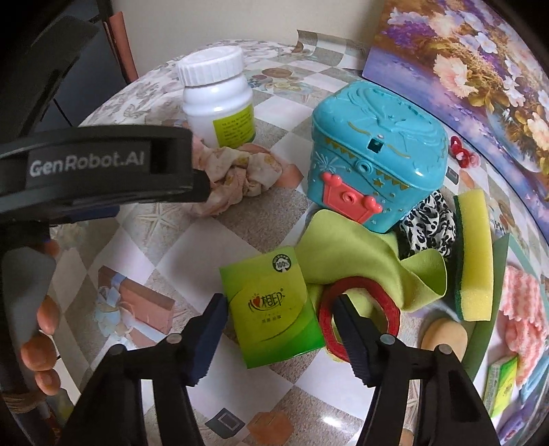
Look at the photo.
the leopard-print fabric observed depth: 119 millimeters
width across the green tissue pack: 46 millimeters
more remote of the lime-green cloth and the green tissue pack: The lime-green cloth
